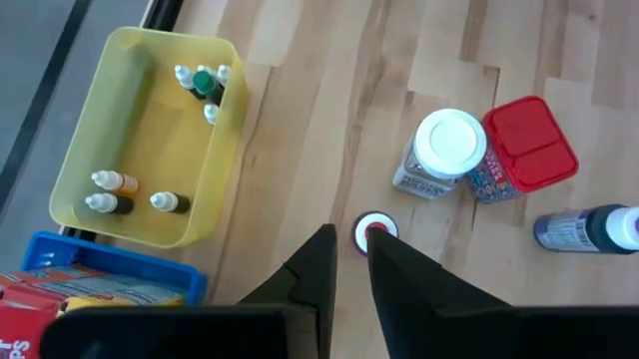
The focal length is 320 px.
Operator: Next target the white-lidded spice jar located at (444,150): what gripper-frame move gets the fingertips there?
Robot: 6.8 centimeters right, then 0.5 centimeters up, then 10.5 centimeters forward
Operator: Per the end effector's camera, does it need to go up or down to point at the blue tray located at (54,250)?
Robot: down
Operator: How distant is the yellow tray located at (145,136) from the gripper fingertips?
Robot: approximately 31.6 centimeters
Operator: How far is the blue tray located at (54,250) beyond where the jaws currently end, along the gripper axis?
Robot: approximately 14.8 centimeters
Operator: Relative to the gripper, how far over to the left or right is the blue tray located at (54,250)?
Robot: 24.8 centimeters left
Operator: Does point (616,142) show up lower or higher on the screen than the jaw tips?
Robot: higher
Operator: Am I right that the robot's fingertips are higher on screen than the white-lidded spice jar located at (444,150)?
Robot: no
